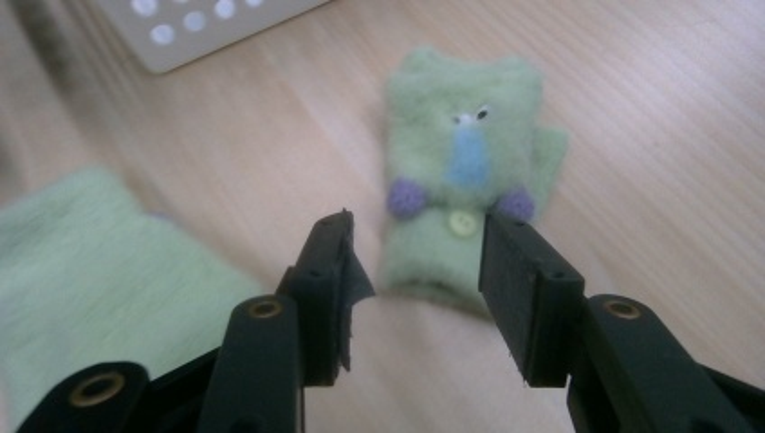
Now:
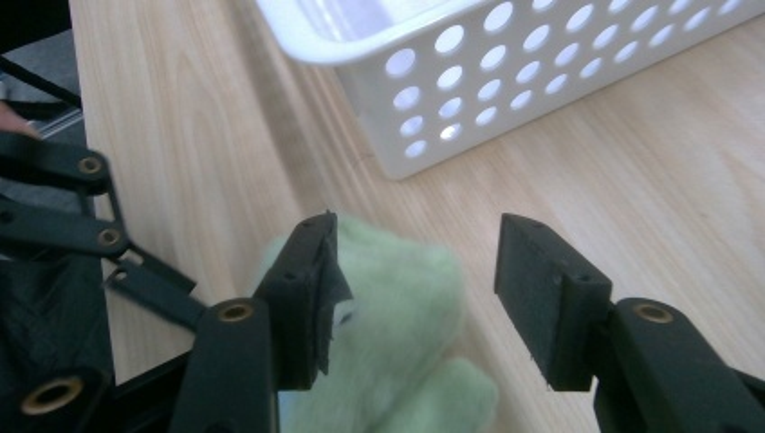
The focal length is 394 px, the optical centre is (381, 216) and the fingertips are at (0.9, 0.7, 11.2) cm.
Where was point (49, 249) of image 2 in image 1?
out of view
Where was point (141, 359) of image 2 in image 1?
out of view
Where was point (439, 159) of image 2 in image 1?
[199, 54]
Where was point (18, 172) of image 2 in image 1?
out of view
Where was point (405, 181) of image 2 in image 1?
[168, 74]
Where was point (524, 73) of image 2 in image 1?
out of view
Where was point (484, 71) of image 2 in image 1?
out of view
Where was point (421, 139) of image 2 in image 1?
[164, 23]
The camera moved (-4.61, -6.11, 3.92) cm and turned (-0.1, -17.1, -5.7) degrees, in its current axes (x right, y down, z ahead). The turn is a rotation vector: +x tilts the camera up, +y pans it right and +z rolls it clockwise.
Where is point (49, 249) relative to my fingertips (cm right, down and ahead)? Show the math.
Same point in image 1: out of view, so can't triangulate
Depth ~ 10.7 cm
Right of the camera = (x - centre x) * depth / focal length = (49 - 381) * 10.7 / 394 = -9.0 cm
Down from the camera = (y - centre y) * depth / focal length = (249 - 216) * 10.7 / 394 = 0.9 cm
From the fingertips = (right, down, depth) - fingertips = (-9.0, 0.9, 10.7) - (0.9, 0.7, 11.2) = (-9.9, 0.2, -0.5) cm
Is that point where the fingertips would close? no
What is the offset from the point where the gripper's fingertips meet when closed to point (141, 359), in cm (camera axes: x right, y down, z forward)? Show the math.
Same point in image 1: out of view, so can't triangulate
Depth ~ 16.3 cm
Right of the camera = (x - centre x) * depth / focal length = (141 - 381) * 16.3 / 394 = -9.9 cm
Down from the camera = (y - centre y) * depth / focal length = (359 - 216) * 16.3 / 394 = 5.9 cm
From the fingertips = (right, down, depth) - fingertips = (-9.9, 5.9, 16.3) - (0.9, 0.7, 11.2) = (-10.8, 5.2, 5.1) cm
Is that point where the fingertips would close? no
